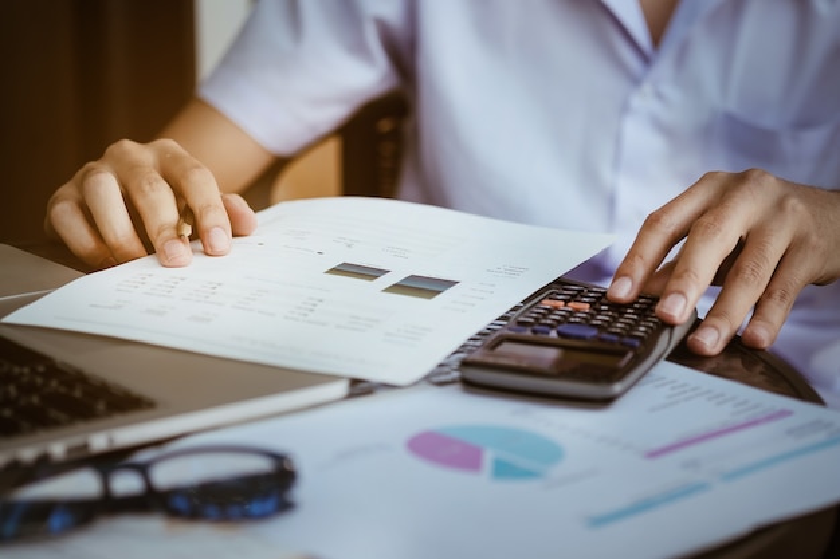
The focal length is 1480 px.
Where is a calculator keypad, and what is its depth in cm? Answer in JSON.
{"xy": [588, 317], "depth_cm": 71.3}
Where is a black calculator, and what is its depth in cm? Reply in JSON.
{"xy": [574, 343], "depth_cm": 67.0}
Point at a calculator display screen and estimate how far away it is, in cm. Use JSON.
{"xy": [557, 355], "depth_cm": 65.9}
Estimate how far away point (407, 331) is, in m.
0.695
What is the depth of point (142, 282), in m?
0.768
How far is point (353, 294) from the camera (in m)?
0.743
